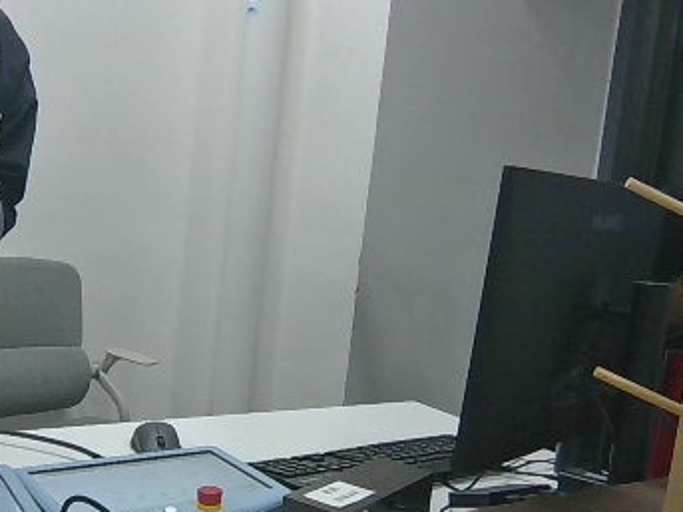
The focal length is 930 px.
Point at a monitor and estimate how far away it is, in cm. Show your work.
Pixel: (572, 301)
Endpoints: (552, 446), (596, 179)
Apparent size = sqrt((596 - 552)**2 + (446 - 179)**2) = 271 px
True size ~ 31.8 cm
Depth = focal length * true size / apparent size = 930 * 31.8 / 271 = 109.1 cm
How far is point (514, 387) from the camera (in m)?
1.004
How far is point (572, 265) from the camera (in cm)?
105.1
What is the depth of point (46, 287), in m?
2.611
